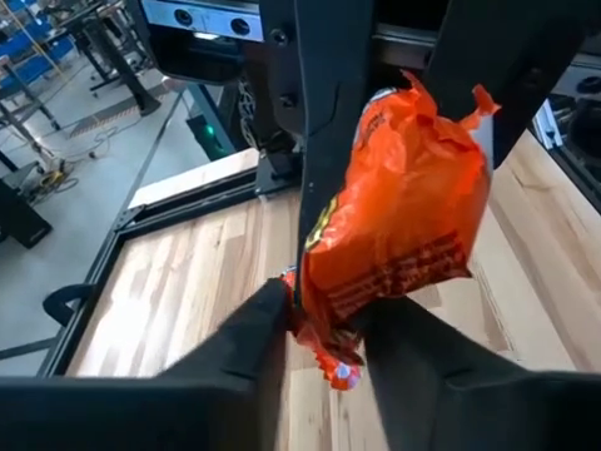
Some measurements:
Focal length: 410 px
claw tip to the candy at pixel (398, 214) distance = 49 mm
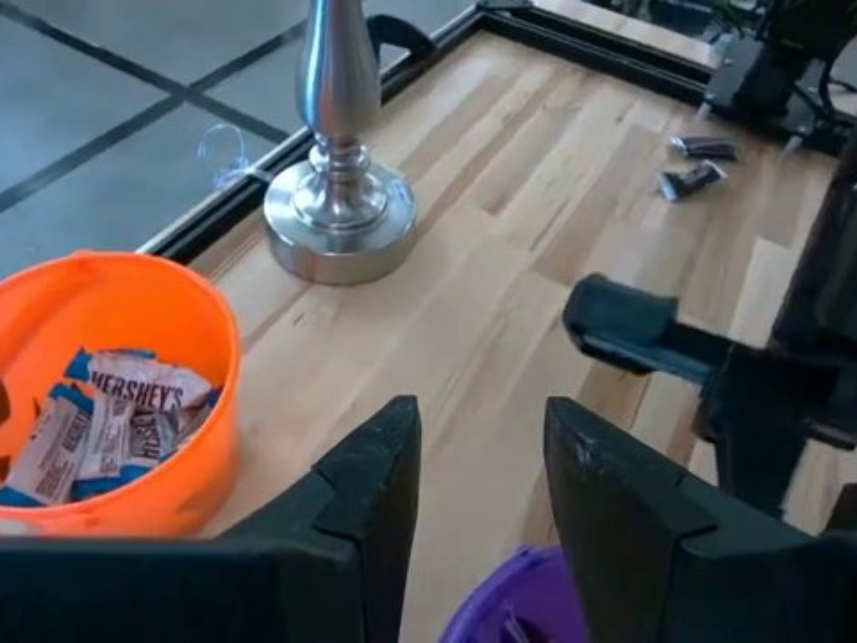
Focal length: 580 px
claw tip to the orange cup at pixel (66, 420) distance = 310 mm
